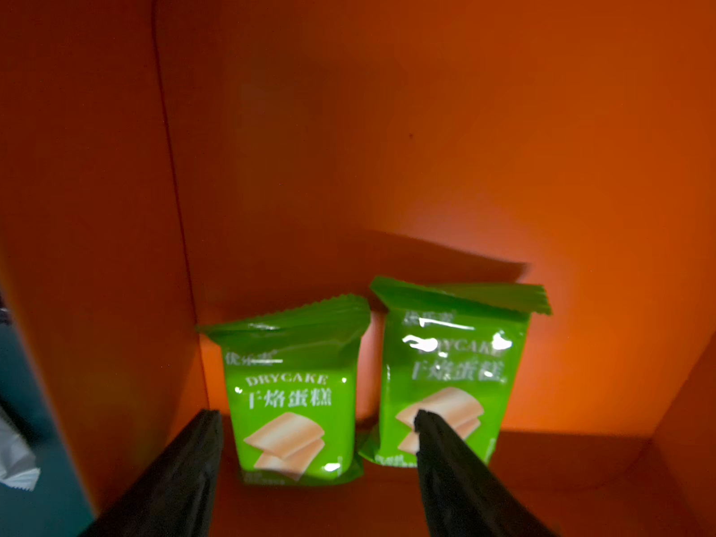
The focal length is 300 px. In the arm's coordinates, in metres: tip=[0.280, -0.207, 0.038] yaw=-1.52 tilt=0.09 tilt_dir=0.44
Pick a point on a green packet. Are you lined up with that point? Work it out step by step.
Green packet: at (291, 353)
Where the gripper would land: (320, 413)
Offset right in the image ≈ -0.009 m
Offset up in the image ≈ 0.022 m
Image right, in the arm's axes = (cos(yaw), sin(yaw)) = (cos(-1.52), sin(-1.52)) = (0.051, -0.999)
Image up, in the arm's axes = (-sin(yaw), cos(yaw)) = (0.999, 0.051)
Move = offset right × image right + offset up × image up = -0.009 × (0.051, -0.999) + 0.022 × (0.999, 0.051) = (0.022, 0.010) m
New position = tip + move = (0.280, -0.207) + (0.022, 0.010) = (0.302, -0.197) m
Length of the move = √(0.022² + 0.010²) = 0.024 m
Lined up (within 0.02 m)? 0.024 ≥ 0.02, so no
